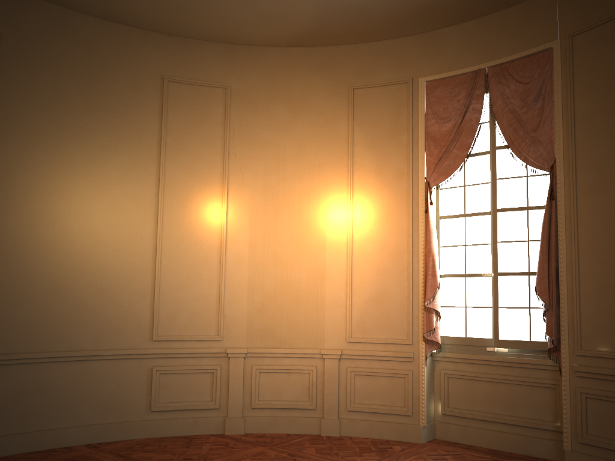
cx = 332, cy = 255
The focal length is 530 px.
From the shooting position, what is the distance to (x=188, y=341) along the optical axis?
559 cm

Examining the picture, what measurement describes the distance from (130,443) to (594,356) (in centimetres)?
428

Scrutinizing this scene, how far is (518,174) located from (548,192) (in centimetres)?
48

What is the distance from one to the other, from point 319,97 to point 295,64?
0.48m

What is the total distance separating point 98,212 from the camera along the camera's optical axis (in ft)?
17.5

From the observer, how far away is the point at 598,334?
4339 mm

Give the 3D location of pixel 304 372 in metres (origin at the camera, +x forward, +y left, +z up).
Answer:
(5.67, 0.29, -1.25)

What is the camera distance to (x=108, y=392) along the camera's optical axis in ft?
17.3

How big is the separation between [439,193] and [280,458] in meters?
3.10

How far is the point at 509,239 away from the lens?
5113 mm

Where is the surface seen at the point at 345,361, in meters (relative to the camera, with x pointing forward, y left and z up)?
(5.64, -0.14, -1.12)

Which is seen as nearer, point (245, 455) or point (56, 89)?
point (245, 455)

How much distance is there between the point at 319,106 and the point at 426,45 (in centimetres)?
131

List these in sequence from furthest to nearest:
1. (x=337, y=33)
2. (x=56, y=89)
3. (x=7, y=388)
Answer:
(x=337, y=33) → (x=56, y=89) → (x=7, y=388)

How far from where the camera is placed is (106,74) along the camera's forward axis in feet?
17.9

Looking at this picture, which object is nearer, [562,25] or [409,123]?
[562,25]

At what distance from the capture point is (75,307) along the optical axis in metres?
5.15

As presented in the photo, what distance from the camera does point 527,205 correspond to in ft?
16.6

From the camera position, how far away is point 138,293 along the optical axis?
545 cm

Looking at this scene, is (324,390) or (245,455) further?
(324,390)

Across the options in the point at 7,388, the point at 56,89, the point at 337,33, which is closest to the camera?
the point at 7,388

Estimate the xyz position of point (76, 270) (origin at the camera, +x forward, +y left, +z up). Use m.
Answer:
(5.18, 2.48, -0.15)

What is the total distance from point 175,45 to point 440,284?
12.6ft
